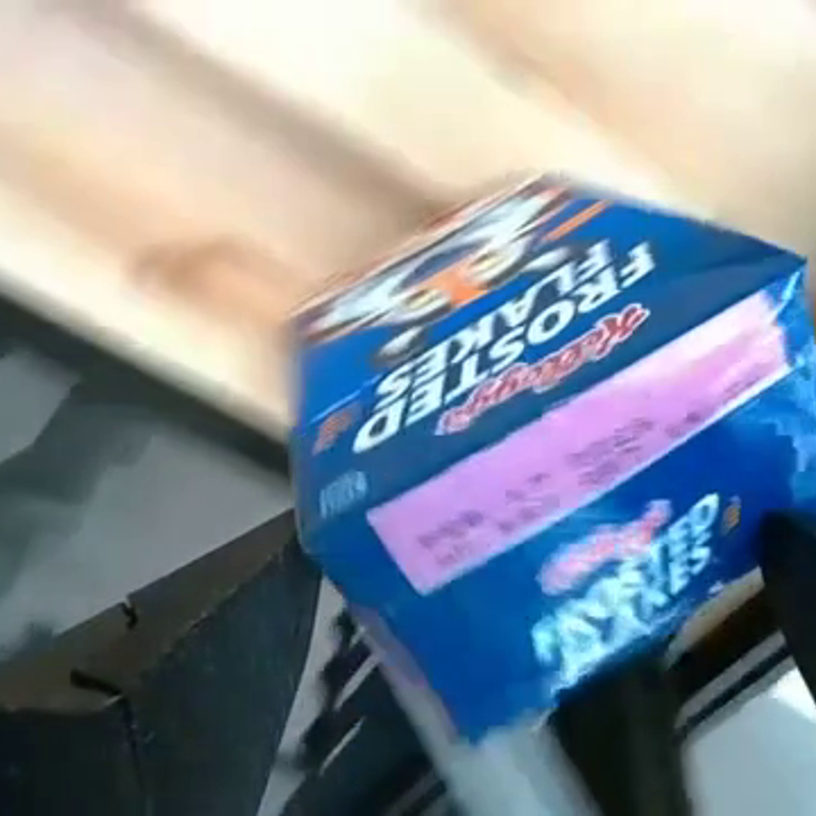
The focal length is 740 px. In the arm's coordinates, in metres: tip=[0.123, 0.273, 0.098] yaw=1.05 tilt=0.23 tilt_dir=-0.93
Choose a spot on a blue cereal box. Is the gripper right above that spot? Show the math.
Blue cereal box: at (572, 533)
Where the gripper would land: (557, 533)
Gap right in the picture ≈ 0.002 m
Gap up in the picture ≈ 0.010 m
Picture right, in the arm's axes = (cos(yaw), sin(yaw)) = (cos(1.05), sin(1.05)) = (0.498, 0.867)
Picture up, in the arm's axes = (-sin(yaw), cos(yaw)) = (-0.867, 0.498)
Move = gap right * picture right + gap up * picture up = 0.002 * (0.498, 0.867) + 0.010 * (-0.867, 0.498) = (-0.008, 0.007) m
Target = tip + move = (0.123, 0.273) + (-0.008, 0.007) = (0.115, 0.280) m
Distance to move = sqrt((-0.008)^2 + 0.007^2) = 0.011 m
Lined up (within 0.02 m)? 0.011 < 0.02, so yes
